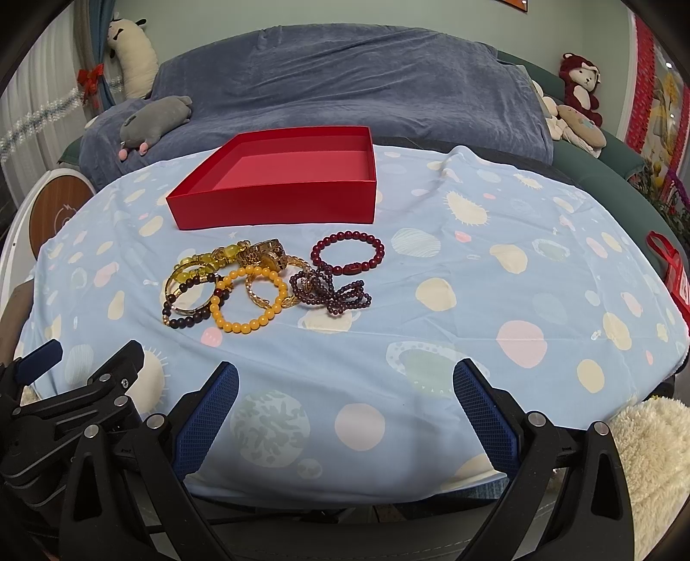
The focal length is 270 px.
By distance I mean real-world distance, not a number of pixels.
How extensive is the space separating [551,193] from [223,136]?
1.039 metres

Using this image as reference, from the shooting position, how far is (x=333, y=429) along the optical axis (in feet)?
0.465

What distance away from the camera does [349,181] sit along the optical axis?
0.236m

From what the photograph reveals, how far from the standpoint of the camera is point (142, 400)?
143mm

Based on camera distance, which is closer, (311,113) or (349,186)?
(349,186)

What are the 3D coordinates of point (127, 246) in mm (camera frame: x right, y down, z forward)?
(-293, -59, 265)

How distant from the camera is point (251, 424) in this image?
0.465 ft

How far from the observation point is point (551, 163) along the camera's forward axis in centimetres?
86.1

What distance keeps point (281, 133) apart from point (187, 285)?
0.329 metres

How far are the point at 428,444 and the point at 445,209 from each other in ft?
0.812

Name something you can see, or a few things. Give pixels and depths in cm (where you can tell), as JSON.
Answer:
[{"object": "bracelets", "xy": [242, 285]}, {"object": "red box", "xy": [276, 190], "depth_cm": 24.4}]

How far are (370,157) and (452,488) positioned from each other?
0.376m

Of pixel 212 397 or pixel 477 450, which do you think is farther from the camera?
pixel 477 450

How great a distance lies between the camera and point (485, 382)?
86mm

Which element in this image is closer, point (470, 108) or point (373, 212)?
point (373, 212)

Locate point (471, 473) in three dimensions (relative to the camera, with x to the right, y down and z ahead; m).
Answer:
(0.074, 0.108, 0.119)

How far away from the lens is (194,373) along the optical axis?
0.533 feet

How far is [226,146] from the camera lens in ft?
1.200
